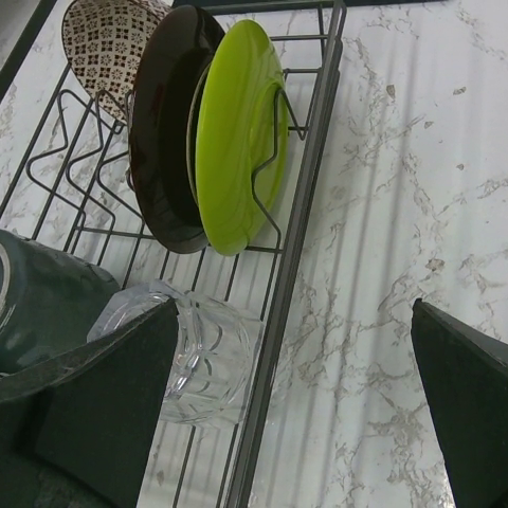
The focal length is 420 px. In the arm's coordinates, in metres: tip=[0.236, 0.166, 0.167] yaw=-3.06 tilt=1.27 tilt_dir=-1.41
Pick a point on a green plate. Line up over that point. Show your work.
Green plate: pixel (235, 124)
Where the gripper would land: (352, 367)
Gap right in the picture: about -0.038 m
Gap up in the picture: about 0.112 m
Picture right, in the arm's axes = (cos(yaw), sin(yaw)) = (cos(-3.06), sin(-3.06)) = (-0.997, -0.082)
Picture up, in the arm's axes = (-sin(yaw), cos(yaw)) = (0.082, -0.997)
Move = gap right * picture right + gap up * picture up = -0.038 * (-0.997, -0.082) + 0.112 * (0.082, -0.997) = (0.047, -0.109) m
Goal = tip + move = (0.236, 0.166) + (0.047, -0.109) = (0.283, 0.057) m
Distance to move = sqrt(0.047^2 + (-0.109)^2) = 0.119 m
Lined up to begin with (within 0.02 m)? 0.119 >= 0.02, so no
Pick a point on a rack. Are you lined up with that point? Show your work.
Rack: pixel (71, 179)
Where the gripper would land: (352, 367)
Gap right in the picture: about -0.271 m
Gap up in the picture: about 0.193 m
Picture right, in the arm's axes = (cos(yaw), sin(yaw)) = (cos(-3.06), sin(-3.06)) = (-0.997, -0.082)
Picture up, in the arm's axes = (-sin(yaw), cos(yaw)) = (0.082, -0.997)
Move = gap right * picture right + gap up * picture up = -0.271 * (-0.997, -0.082) + 0.193 * (0.082, -0.997) = (0.286, -0.170) m
Goal = tip + move = (0.236, 0.166) + (0.286, -0.170) = (0.522, -0.004) m
Distance to move = sqrt(0.286^2 + (-0.170)^2) = 0.333 m
Lined up (within 0.02 m)? 0.333 >= 0.02, so no
